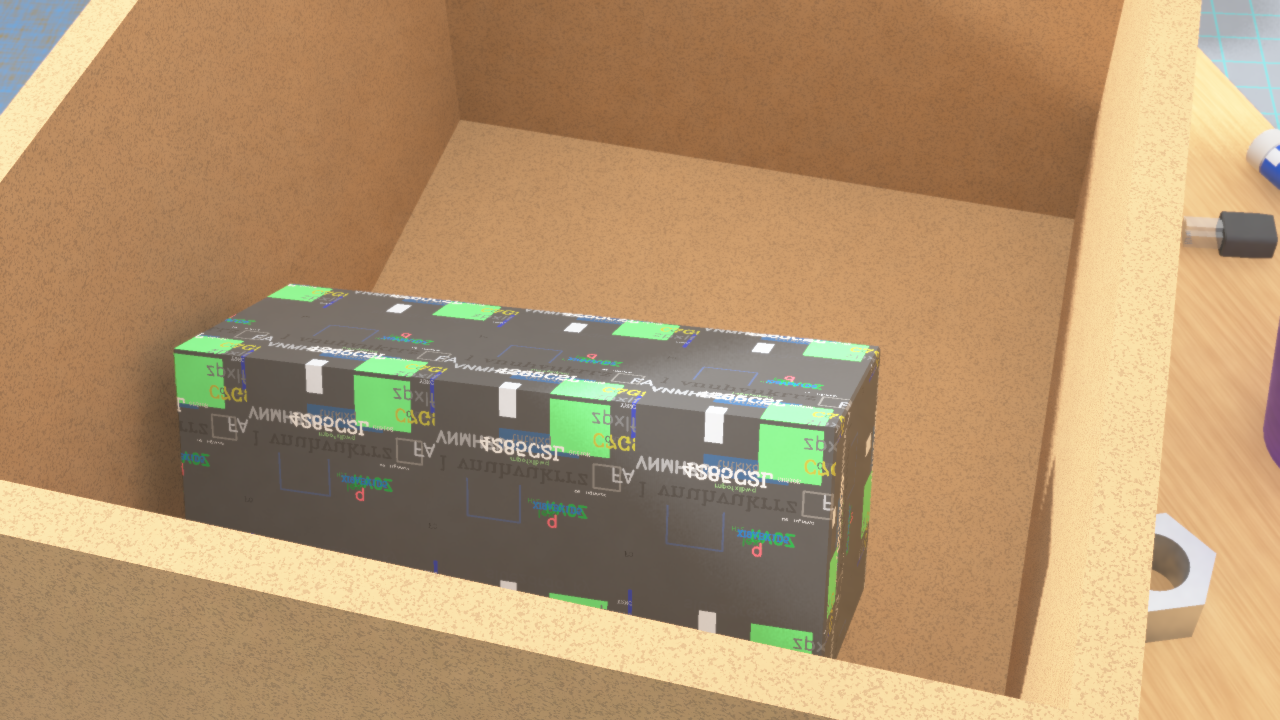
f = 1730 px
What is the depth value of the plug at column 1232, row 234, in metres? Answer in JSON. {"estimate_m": 0.708}
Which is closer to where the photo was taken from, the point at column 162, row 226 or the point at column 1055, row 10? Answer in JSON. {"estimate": "point at column 162, row 226"}
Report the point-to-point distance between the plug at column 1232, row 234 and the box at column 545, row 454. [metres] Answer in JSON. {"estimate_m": 0.356}
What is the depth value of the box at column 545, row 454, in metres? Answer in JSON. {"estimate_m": 0.489}
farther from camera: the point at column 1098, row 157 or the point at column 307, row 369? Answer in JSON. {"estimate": "point at column 1098, row 157"}
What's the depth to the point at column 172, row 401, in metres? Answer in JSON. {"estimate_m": 0.551}
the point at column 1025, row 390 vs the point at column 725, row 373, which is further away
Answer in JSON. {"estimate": "point at column 1025, row 390"}
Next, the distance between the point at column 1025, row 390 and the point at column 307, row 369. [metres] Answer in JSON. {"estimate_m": 0.295}
